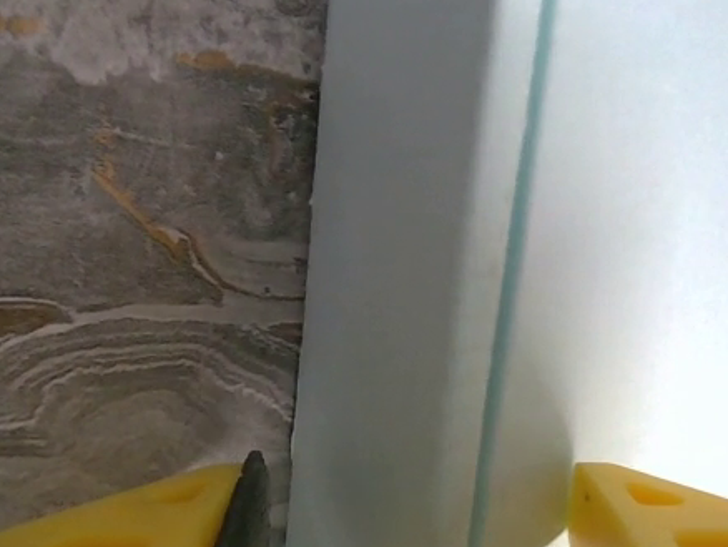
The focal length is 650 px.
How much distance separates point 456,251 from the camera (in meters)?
0.07

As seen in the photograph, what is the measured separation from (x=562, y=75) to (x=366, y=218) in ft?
0.11

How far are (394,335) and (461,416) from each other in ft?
0.05

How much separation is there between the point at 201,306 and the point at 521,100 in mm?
56

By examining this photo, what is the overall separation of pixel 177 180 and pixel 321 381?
3.7cm

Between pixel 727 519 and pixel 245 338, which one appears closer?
pixel 727 519

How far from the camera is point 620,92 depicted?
0.258 ft

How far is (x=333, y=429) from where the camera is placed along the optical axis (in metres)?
0.10

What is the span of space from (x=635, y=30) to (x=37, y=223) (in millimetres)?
79

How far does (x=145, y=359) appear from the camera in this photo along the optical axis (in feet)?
0.32

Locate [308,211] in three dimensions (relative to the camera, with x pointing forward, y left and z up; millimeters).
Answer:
(106, 9, 10)

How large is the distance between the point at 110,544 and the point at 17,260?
1.45 inches

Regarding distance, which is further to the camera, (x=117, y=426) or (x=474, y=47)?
(x=117, y=426)

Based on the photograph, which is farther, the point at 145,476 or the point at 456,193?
the point at 145,476

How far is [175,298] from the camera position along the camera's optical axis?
0.10m

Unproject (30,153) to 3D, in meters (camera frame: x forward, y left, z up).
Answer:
(0.082, 0.041, 0.015)

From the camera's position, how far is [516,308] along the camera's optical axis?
78 millimetres

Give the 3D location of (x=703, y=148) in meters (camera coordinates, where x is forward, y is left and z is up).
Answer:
(0.091, -0.050, 0.018)

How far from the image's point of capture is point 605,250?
0.08m

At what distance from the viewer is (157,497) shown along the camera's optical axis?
80 mm

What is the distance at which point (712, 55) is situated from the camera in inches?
3.45
